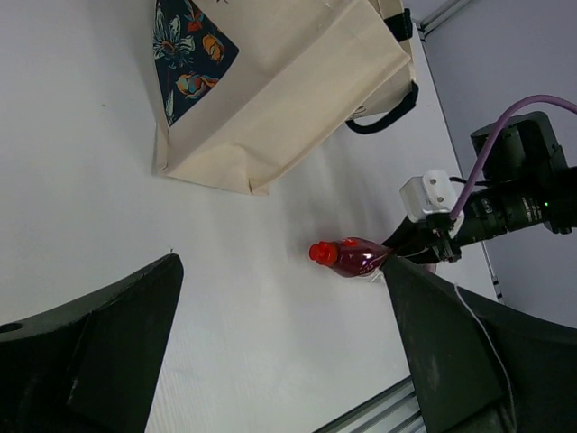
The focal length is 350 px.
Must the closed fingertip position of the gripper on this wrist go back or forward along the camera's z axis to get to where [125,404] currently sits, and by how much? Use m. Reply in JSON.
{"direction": "back", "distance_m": 0.051}

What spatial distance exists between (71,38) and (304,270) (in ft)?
1.27

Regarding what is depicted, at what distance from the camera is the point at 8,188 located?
0.32 metres

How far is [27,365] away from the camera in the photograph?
2.41 inches

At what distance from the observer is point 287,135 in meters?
0.40

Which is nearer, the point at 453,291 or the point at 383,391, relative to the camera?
the point at 453,291

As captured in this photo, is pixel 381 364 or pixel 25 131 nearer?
pixel 25 131

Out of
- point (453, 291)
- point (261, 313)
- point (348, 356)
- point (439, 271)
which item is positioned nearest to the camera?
point (453, 291)

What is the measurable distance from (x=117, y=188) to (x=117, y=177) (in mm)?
12

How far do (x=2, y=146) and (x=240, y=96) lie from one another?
0.749 feet

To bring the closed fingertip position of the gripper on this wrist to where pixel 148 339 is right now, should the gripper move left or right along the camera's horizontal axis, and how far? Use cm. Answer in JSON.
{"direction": "left", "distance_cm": 4.4}

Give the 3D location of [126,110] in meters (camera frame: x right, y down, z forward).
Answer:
(-0.187, -0.125, 0.399)

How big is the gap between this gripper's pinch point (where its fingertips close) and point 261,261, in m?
0.30

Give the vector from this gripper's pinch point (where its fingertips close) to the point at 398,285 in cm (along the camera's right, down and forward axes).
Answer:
(4.4, 0.6, -1.3)

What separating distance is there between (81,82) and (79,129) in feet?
0.18

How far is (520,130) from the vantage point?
351mm

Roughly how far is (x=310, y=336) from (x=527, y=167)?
1.045 feet

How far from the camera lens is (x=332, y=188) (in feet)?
1.80

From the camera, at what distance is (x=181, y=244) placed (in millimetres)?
398

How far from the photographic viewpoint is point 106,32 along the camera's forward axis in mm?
408

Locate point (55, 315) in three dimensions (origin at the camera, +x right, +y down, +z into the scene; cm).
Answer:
(-5.6, 2.3, 8.3)

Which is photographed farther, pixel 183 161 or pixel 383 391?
pixel 383 391

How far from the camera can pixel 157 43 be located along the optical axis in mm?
376

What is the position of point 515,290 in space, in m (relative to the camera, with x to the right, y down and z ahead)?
(0.519, 0.162, 0.801)

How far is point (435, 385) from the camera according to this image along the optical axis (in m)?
0.10

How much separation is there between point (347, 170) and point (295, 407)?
0.36m

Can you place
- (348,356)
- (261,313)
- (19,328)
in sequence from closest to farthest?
1. (19,328)
2. (261,313)
3. (348,356)
